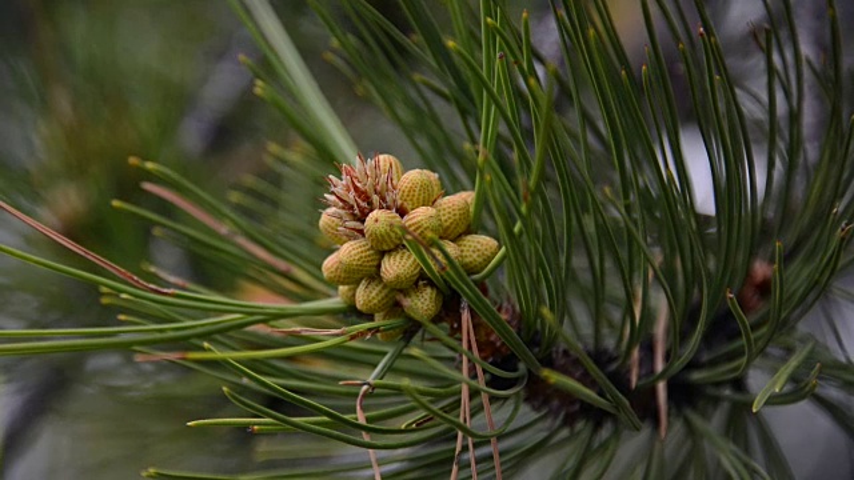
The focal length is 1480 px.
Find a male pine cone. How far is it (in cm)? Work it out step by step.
Pixel: (383, 234)
Edge pixels: (328, 180), (474, 274)
Size in the image = √((474 - 328)² + (274 - 180)²) = 174 px
Actual size ≈ 3.2 cm
Depth = focal length × actual size / size in the image = 1480 × 3.2 / 174 = 27.2 cm
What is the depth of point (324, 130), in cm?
30.5
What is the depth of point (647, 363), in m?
0.31
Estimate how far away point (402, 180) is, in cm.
27.5
